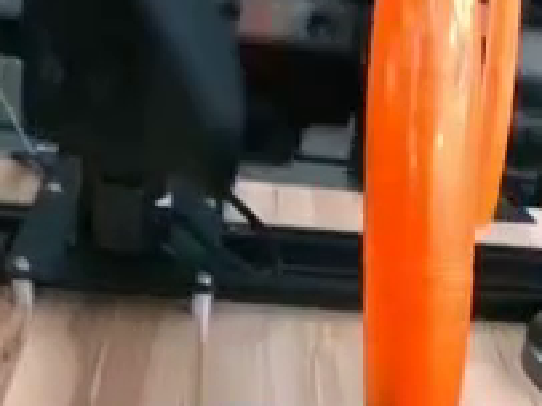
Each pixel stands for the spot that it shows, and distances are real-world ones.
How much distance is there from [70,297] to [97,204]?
0.060 metres

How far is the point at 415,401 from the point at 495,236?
60.0cm

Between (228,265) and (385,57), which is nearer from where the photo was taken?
(385,57)

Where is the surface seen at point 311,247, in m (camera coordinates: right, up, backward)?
(0.029, -0.032, -0.600)

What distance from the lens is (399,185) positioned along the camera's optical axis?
0.291 ft

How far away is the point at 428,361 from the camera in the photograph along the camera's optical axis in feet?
0.301

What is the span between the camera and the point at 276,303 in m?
0.559

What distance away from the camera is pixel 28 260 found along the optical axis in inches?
20.96

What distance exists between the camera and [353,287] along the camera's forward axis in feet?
1.849

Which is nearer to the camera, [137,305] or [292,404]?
[292,404]

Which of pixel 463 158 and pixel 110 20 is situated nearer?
pixel 463 158

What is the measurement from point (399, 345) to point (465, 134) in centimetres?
2.3

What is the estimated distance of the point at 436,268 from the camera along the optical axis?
9.1 centimetres

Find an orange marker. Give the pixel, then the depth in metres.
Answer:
(423,207), 0.089 metres

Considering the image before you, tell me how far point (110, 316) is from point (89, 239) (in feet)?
0.186

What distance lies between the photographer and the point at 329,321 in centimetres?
54.6

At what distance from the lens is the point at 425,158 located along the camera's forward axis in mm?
87

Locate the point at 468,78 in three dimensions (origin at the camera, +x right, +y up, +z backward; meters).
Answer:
(0.020, 0.012, -0.088)
